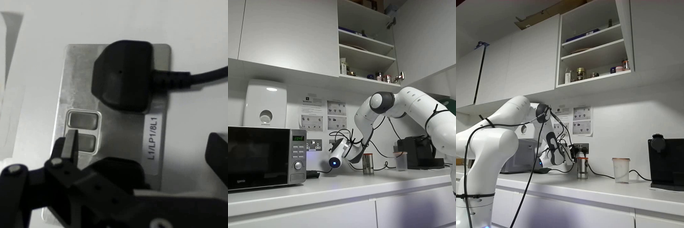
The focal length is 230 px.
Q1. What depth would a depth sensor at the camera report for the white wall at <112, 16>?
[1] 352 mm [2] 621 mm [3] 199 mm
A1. 3

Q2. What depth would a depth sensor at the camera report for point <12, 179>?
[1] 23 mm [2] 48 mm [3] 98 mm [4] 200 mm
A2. 3

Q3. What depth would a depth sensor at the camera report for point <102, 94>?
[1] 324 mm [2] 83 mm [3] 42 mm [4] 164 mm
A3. 4

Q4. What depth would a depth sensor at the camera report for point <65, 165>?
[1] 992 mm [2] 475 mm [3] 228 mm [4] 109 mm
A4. 4

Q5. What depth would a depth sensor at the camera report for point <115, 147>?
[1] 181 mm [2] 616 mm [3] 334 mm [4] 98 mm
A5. 1

